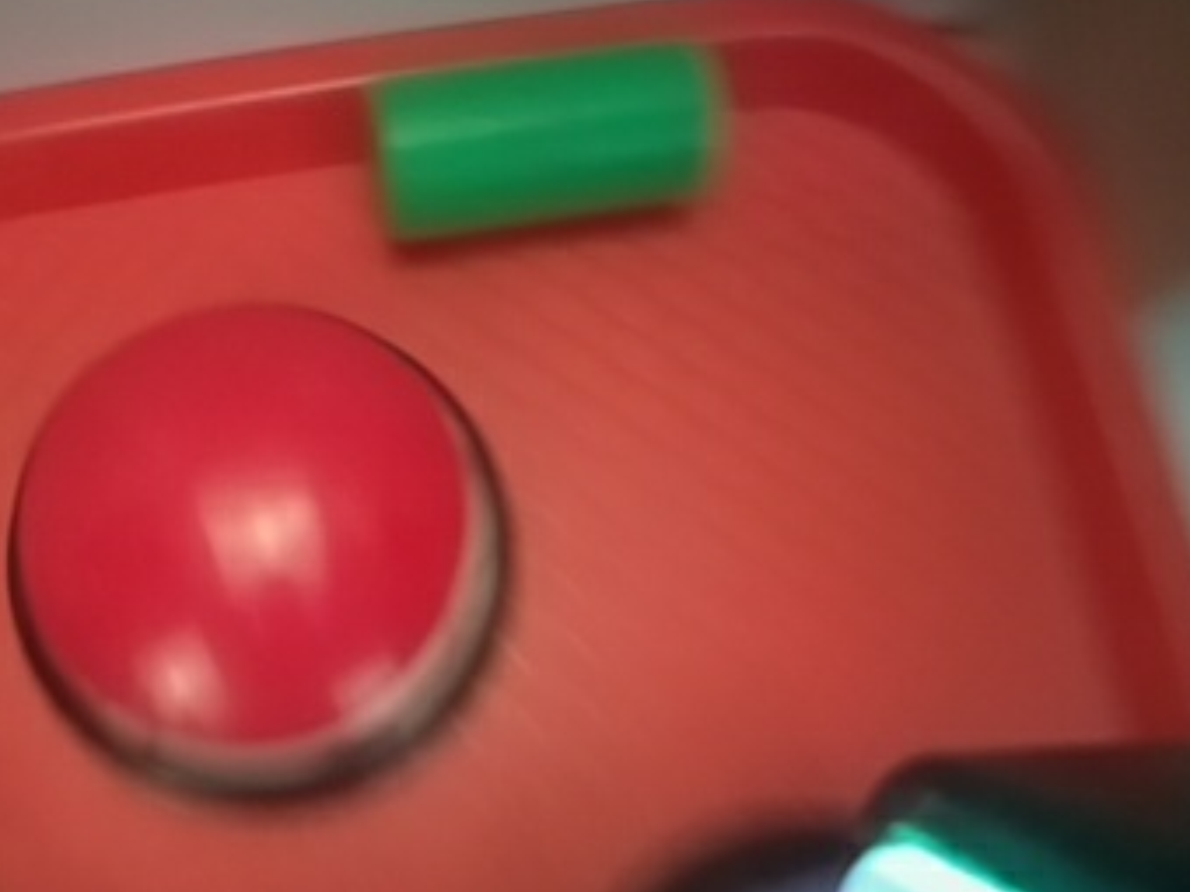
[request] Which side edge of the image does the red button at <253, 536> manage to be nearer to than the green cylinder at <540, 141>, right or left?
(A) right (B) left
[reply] B
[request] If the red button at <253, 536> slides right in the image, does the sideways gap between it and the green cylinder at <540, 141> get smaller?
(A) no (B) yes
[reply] B
